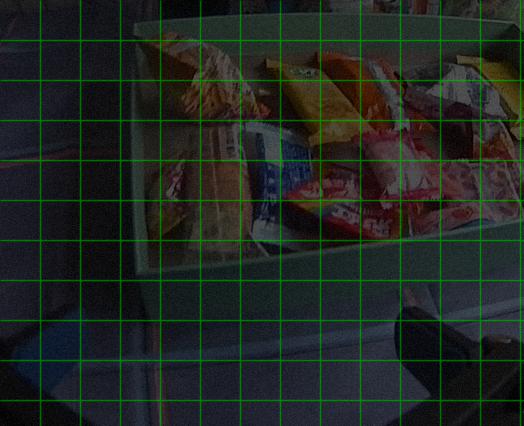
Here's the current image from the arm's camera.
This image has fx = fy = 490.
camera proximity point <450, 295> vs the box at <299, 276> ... The box at <299, 276>.
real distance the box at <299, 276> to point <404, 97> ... 18.4 centimetres.
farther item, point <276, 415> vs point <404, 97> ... Point <404, 97>.
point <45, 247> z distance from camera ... 28.6 centimetres.
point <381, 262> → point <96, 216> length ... 18.1 centimetres.
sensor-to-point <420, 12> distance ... 45.8 centimetres.
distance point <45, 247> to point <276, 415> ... 17.4 centimetres.
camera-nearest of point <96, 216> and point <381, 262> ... Point <381, 262>.
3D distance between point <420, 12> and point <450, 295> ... 31.7 centimetres.
